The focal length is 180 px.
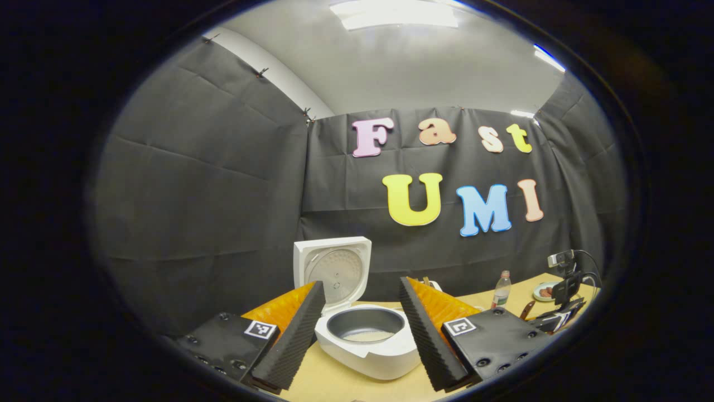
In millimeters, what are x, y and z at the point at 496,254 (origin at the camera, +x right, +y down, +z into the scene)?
(823, 350, 778)

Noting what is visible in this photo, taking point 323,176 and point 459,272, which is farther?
point 323,176

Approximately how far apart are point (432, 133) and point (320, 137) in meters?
0.83

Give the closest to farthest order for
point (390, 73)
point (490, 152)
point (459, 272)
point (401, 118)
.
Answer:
point (459, 272) < point (490, 152) < point (401, 118) < point (390, 73)

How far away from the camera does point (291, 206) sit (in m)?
1.06

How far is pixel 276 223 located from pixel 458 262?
1.06m

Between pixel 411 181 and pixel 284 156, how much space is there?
81.3cm

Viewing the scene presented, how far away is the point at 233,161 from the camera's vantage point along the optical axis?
2.210ft

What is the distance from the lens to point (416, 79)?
6.178 feet

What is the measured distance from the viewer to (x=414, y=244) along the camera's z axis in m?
0.92

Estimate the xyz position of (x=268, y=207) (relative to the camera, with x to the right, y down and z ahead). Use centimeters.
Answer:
(-48.7, 3.2, 88.7)

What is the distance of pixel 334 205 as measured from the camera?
1082 mm

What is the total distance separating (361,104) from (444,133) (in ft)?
7.35

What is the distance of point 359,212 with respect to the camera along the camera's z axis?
1.03m

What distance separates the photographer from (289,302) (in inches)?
3.98

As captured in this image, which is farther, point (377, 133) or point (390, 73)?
point (390, 73)

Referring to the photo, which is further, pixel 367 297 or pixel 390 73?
pixel 390 73

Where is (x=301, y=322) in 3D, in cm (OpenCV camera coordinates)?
(-3.3, 8.1, 8.0)

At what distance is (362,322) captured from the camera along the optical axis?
18.93 inches

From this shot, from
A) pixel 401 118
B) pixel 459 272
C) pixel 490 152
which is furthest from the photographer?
pixel 401 118

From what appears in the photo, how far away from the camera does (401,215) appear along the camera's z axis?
963mm

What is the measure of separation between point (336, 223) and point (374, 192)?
0.993ft

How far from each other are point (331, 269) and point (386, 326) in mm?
302
